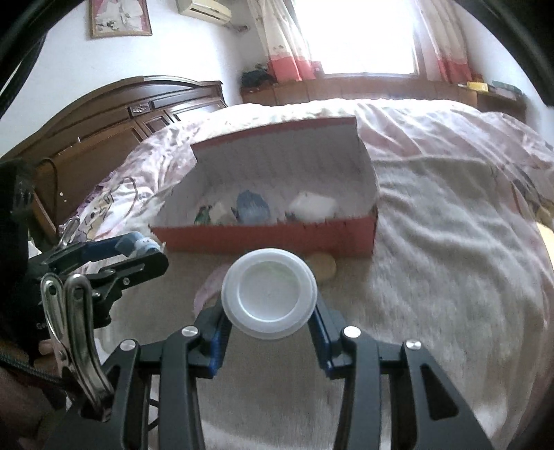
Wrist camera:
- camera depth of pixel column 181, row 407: 3.9 cm
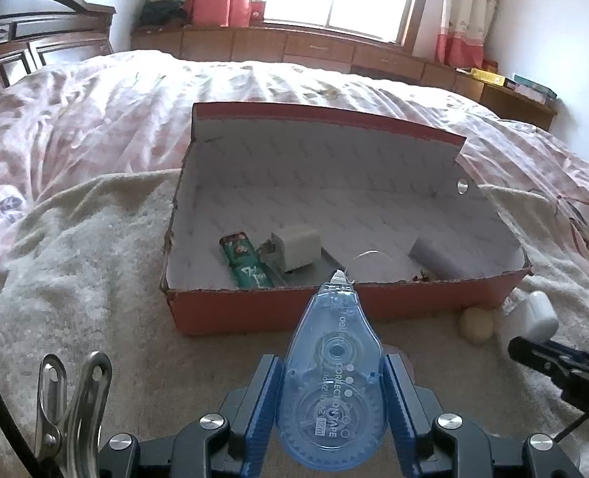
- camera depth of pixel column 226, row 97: 50.7 cm
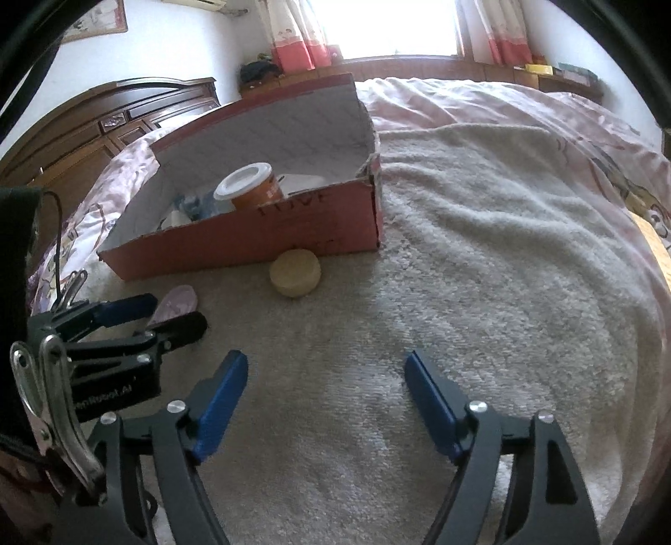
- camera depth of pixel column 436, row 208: 17.1 cm
